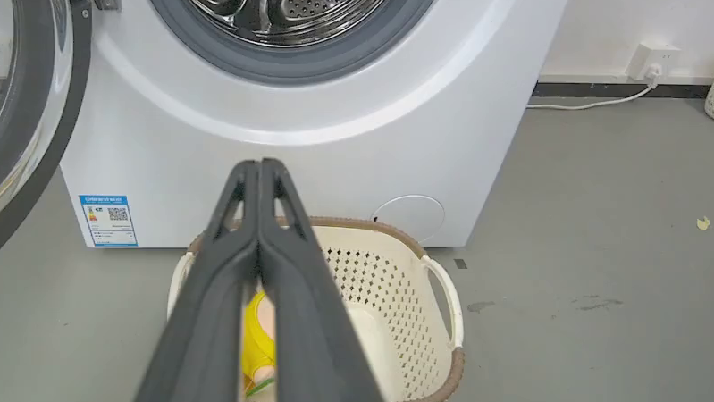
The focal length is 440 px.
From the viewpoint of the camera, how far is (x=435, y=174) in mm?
640

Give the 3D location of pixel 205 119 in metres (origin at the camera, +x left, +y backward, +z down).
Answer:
(0.192, -0.525, -0.102)

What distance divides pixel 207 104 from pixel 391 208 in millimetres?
311

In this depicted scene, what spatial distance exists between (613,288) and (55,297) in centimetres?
87.4

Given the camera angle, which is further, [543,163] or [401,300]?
[543,163]

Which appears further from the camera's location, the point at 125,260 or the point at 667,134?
the point at 667,134

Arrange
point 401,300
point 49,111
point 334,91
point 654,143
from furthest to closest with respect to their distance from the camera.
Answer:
point 654,143
point 401,300
point 334,91
point 49,111

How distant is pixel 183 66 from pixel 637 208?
35.31 inches

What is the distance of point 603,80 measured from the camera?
1.255m

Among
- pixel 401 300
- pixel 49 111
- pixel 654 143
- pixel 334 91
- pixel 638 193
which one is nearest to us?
pixel 49 111

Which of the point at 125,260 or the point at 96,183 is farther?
the point at 125,260

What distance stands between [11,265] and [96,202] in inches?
8.53

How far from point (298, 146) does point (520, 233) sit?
1.584 ft

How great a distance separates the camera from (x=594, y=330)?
0.729 meters

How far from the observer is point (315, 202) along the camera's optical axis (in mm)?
636

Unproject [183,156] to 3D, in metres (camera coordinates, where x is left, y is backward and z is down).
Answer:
(0.228, -0.544, -0.056)

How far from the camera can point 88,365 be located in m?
0.540

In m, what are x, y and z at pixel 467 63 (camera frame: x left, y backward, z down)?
(-0.128, -0.529, -0.161)

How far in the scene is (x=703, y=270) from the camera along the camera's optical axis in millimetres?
854

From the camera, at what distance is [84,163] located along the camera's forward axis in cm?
52.5

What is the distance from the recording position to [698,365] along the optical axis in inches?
27.92

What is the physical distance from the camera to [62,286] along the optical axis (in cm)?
61.4

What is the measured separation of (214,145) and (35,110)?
0.255 meters
